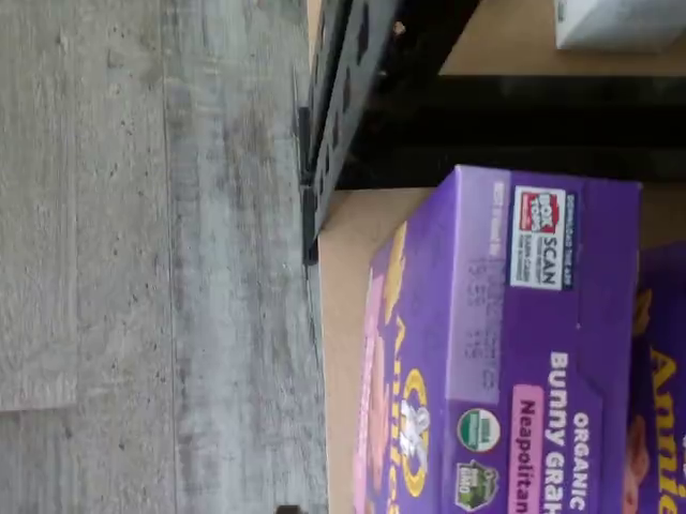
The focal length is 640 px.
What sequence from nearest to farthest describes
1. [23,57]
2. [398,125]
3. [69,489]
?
[398,125]
[69,489]
[23,57]

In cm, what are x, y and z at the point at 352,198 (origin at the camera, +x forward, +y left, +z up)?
(36.2, 0.0, 3.9)

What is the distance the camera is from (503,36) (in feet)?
1.282

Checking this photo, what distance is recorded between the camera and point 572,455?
0.494ft

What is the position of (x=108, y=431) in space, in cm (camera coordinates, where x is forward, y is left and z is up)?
(39.6, 14.8, -9.9)

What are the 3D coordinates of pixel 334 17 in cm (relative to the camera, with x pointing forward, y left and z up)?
(23.1, 0.6, 8.9)

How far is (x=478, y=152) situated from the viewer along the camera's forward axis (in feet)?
1.039

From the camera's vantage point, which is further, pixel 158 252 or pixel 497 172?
pixel 158 252

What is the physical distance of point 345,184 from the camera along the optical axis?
35.7cm

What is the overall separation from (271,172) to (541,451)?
0.318 meters

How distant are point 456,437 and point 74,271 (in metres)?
0.326

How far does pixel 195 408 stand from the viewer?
405 millimetres

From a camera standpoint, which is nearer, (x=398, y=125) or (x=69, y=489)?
(x=398, y=125)

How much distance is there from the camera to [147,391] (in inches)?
15.83

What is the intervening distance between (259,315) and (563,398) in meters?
0.288

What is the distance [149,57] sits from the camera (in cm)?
43.2

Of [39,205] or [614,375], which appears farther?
[39,205]

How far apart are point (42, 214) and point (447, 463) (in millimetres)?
346

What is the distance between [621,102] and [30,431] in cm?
37.7

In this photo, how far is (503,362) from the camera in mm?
152

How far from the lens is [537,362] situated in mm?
153

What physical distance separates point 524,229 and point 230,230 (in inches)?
11.54

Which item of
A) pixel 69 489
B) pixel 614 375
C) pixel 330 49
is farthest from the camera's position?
pixel 69 489
